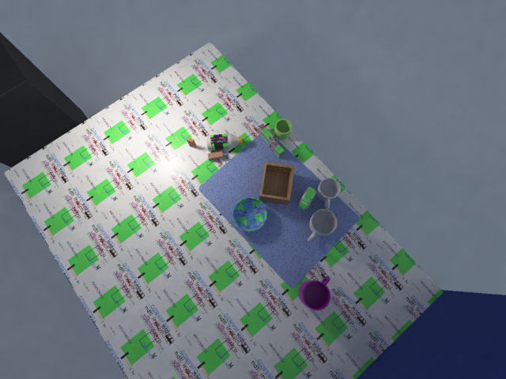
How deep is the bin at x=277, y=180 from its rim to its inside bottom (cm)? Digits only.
6.8
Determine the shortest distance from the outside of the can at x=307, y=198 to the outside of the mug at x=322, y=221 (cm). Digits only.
3.0
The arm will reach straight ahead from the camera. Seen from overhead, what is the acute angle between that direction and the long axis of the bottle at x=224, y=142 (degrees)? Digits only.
85
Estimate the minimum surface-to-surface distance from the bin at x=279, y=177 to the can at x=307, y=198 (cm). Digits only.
3.2
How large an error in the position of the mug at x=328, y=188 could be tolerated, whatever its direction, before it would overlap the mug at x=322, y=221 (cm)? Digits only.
1.6
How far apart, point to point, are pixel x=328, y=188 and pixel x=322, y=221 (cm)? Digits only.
13.2
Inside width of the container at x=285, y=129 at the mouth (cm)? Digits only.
5.7
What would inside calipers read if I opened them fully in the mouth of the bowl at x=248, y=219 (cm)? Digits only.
12.0
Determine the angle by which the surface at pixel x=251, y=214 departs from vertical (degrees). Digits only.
90
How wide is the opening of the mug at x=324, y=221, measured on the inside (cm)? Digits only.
8.6
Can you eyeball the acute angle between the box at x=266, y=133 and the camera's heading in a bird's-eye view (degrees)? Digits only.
35
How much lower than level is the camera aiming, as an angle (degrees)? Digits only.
74
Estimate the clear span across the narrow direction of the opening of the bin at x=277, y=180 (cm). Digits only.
9.3
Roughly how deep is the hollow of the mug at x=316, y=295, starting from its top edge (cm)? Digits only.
7.8
